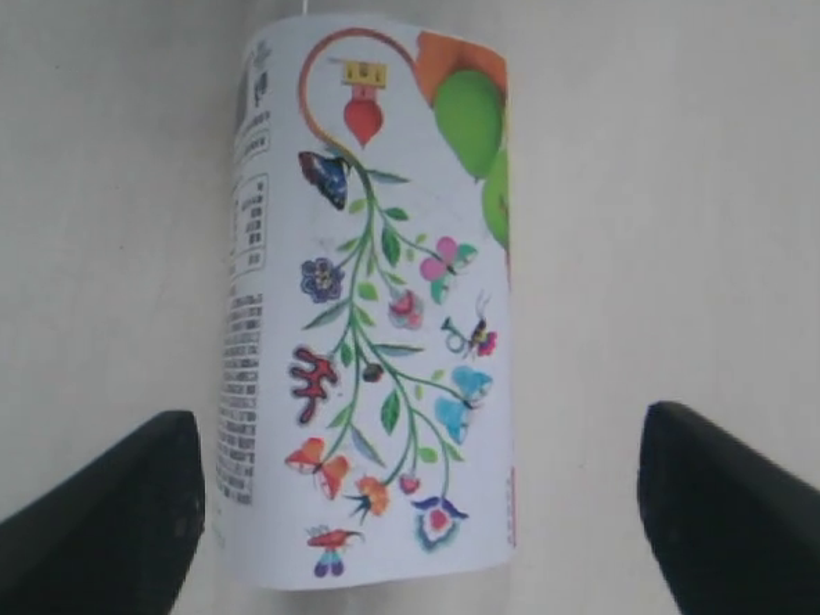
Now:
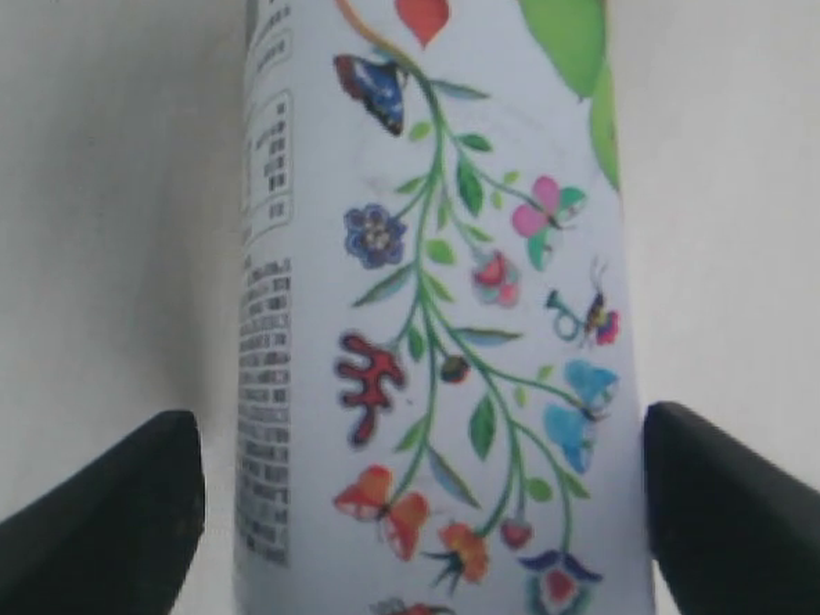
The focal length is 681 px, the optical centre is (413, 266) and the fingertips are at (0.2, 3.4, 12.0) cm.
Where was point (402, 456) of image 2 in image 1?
[333, 431]
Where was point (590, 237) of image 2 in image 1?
[478, 280]
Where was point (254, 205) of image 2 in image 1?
[238, 251]
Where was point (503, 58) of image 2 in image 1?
[420, 153]
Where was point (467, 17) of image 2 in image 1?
[396, 124]
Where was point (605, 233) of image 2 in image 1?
[491, 277]
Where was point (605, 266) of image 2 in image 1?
[488, 300]
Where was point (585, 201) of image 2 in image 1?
[476, 254]
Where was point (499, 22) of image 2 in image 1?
[418, 127]
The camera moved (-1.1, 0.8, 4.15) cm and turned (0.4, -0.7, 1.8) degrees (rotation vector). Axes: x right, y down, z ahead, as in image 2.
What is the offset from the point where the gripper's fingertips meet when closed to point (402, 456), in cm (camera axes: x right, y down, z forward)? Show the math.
Match in image 1: (333, 431)
Lens distortion: small
Without the rotation = (333, 431) rotated by (-0.4, 0.7, -1.8) degrees = (347, 438)
Parallax in x = 347 - 402 = -55 px
Pixels from centre = 347 - 413 = -66 px
Depth = (focal length × move right - pixels from centre × move ahead) / parallax = (681 × (-1.1) - (-66) × 4.15) / (-55) = (-749.1 - (-273.9)) / (-55) = -475.2 / (-55) = 8.6 cm
Right of the camera = (x - centre x) × depth / focal length = (402 - 413) × 8.6 / 681 = -0.1 cm
Down from the camera = (y - centre y) × depth / focal length = (456 - 266) × 8.6 / 681 = 2.4 cm
Offset = (right, down, depth) - fingertips = (-0.1, 2.4, 8.6) - (0.2, 3.4, 12.0) = (-0.3, -1.0, -3.4) cm
Is that point where the fingertips would close? no
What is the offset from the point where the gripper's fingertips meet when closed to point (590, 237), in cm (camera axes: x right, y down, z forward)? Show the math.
Match in image 1: (478, 280)
Lens distortion: small
Without the rotation = (478, 280) rotated by (-0.4, 0.7, -1.8) degrees = (487, 283)
Parallax in x = 487 - 590 = -103 px
Pixels from centre = 487 - 413 = 74 px
Depth = (focal length × move right - pixels from centre × move ahead) / parallax = (681 × (-1.1) - 74 × 4.15) / (-103) = (-749.1 - 307.1) / (-103) = -1056.2 / (-103) = 10.3 cm
Right of the camera = (x - centre x) × depth / focal length = (590 - 413) × 10.3 / 681 = 2.7 cm
Down from the camera = (y - centre y) × depth / focal length = (237 - 266) × 10.3 / 681 = -0.4 cm
Offset = (right, down, depth) - fingertips = (2.7, -0.4, 10.3) - (0.2, 3.4, 12.0) = (2.5, -3.8, -1.7) cm
Is that point where the fingertips would close? no
